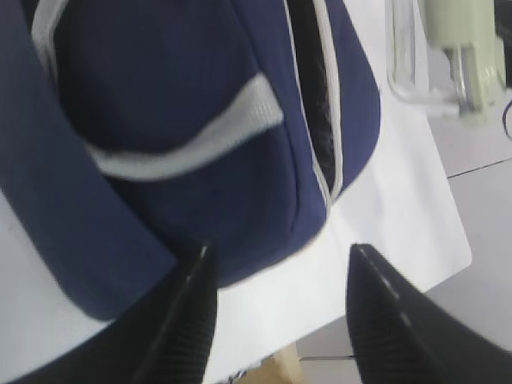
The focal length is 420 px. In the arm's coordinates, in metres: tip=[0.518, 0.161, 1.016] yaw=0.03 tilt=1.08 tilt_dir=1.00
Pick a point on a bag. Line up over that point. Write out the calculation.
Bag: at (173, 126)
Where the gripper would land: (7, 323)
Offset right in the picture: about -0.007 m (measured in the arm's xy plane; from this camera angle, the point appears right of the landing spot)
Offset up in the picture: about 0.068 m
Picture right, in the arm's axes = (cos(yaw), sin(yaw)) = (cos(0.03), sin(0.03)) = (1.000, 0.030)
Picture up, in the arm's axes = (-sin(yaw), cos(yaw)) = (-0.030, 1.000)
Move = offset right * picture right + offset up * picture up = -0.007 * (1.000, 0.030) + 0.068 * (-0.030, 1.000) = (-0.009, 0.068) m
Target = tip + move = (0.518, 0.161) + (-0.009, 0.068) = (0.509, 0.229) m
Length of the move = sqrt((-0.009)^2 + 0.068^2) = 0.069 m
Lined up before moving (within 0.02 m)? 0.069 >= 0.02, so no
